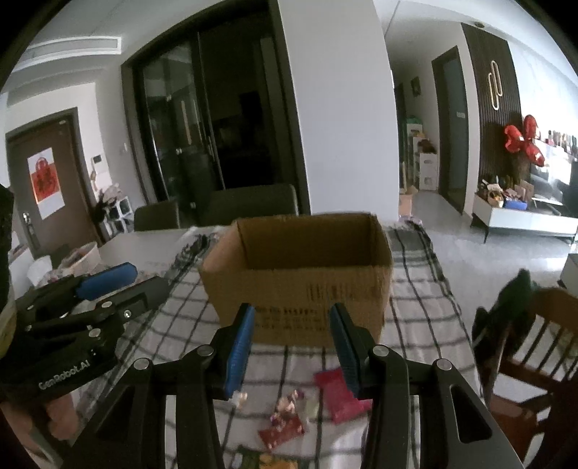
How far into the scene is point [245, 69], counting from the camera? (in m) ~1.204 m.
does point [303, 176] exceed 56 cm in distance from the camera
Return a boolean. True
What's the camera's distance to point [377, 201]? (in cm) ~133.8 cm.
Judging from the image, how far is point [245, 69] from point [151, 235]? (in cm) ~132.8 cm.
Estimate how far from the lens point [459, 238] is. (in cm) ~171.7 cm.
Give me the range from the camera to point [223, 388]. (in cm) ~6.0 cm.
